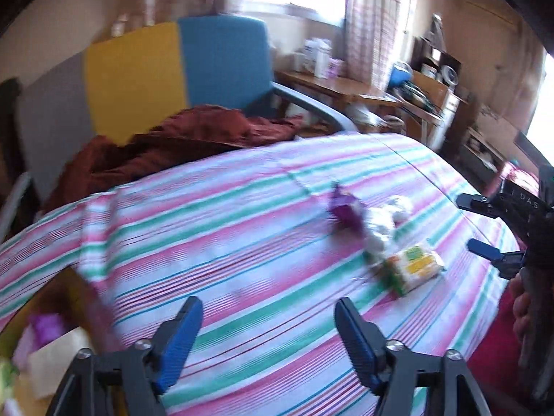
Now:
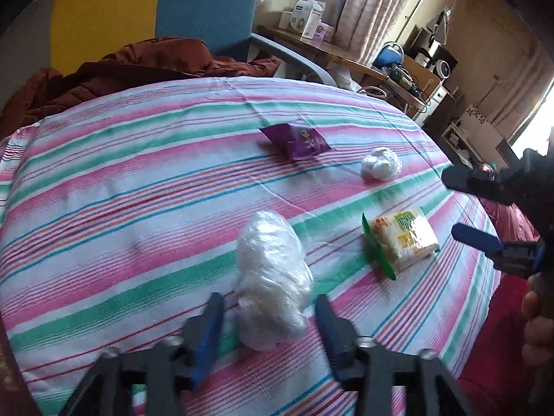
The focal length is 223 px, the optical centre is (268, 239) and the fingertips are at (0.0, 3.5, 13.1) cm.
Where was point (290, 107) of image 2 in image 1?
[322, 171]
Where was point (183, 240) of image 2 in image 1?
[271, 285]
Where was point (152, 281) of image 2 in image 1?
[253, 312]
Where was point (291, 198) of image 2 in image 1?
[333, 250]
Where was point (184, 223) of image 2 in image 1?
[269, 274]
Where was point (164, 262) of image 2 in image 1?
[260, 300]
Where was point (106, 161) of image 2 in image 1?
[199, 232]
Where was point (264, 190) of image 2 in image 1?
[315, 246]
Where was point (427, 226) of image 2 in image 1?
[433, 253]
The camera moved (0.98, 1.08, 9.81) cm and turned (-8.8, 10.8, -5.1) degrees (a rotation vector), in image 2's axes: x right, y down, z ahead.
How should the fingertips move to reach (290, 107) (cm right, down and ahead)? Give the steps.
Match in image 1: (322, 171)
Lens distortion: too large to triangulate
Depth ≈ 27.3 cm
Right of the camera ≈ 3.2 cm
Down from the camera ≈ -18.7 cm
From the fingertips = (right, down, depth) − fingertips = (3.2, -18.7, 27.3) − (0.0, 3.5, 13.1) = (3.2, -22.2, 14.2) cm
Would closing now pinch that exact spot? no
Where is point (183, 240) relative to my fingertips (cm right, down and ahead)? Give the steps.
Match in image 1: (271, 285)
Lens distortion: too large to triangulate
Depth ≈ 13.9 cm
Right of the camera ≈ -5.5 cm
Down from the camera ≈ 0.1 cm
From the fingertips = (right, down, depth) − fingertips = (-5.5, 0.1, 13.9) − (0.0, 3.5, 13.1) = (-5.5, -3.4, 0.8) cm
Would closing now pinch that exact spot? no
